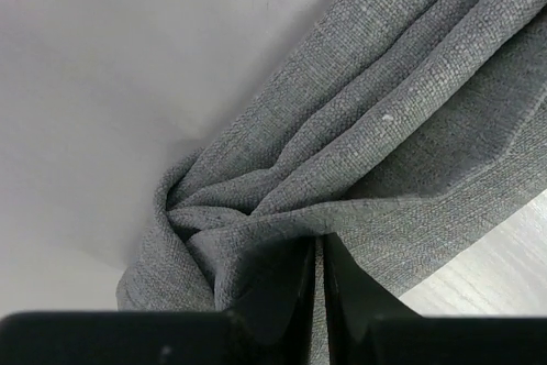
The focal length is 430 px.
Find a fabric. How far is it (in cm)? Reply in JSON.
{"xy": [484, 52], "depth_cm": 11.2}
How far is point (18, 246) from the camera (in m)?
0.145
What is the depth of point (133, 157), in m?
0.134
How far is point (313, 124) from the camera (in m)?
0.120
